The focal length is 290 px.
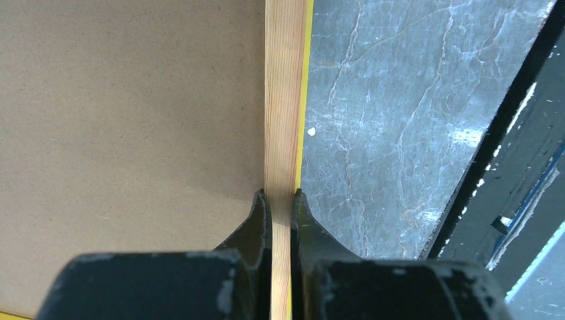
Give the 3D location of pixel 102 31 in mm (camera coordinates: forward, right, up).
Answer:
(175, -113, 80)

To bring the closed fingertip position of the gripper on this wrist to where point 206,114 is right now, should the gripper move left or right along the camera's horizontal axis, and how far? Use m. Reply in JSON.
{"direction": "left", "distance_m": 0.051}

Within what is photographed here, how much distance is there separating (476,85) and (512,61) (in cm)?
2.9

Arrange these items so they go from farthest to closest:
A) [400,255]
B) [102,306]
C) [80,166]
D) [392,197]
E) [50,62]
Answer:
[400,255]
[392,197]
[80,166]
[50,62]
[102,306]

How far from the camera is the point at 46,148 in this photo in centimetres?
21.2

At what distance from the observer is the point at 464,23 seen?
0.203 metres

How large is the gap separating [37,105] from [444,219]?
0.361 metres

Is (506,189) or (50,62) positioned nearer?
(50,62)

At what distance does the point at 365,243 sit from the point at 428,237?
68mm

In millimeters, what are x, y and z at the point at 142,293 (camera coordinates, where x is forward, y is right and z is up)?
(31, -16, -14)

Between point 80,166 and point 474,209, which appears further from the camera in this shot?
point 474,209

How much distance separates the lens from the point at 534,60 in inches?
8.73

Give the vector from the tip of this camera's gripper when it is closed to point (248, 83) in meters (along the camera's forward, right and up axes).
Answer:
(0.028, -0.022, 0.066)

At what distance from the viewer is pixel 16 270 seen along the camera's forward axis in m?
0.273

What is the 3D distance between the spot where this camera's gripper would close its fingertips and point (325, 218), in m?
0.142

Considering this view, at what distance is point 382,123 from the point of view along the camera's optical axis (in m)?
0.236

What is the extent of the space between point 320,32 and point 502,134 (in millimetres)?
185

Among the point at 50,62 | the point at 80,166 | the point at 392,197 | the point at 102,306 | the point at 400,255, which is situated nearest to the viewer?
the point at 102,306

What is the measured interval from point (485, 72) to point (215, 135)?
211mm

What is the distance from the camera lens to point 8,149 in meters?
0.216

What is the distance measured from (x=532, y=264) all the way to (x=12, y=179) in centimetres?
52.1

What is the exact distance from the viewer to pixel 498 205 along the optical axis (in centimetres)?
28.7

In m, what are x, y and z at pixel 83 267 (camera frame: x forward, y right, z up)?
(0.033, -0.023, -0.012)

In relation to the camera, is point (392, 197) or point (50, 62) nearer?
point (50, 62)

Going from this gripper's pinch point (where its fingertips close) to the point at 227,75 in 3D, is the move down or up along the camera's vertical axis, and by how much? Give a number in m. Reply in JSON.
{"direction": "up", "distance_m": 0.071}

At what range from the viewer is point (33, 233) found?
24.9 centimetres

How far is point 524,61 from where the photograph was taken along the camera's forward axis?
222mm
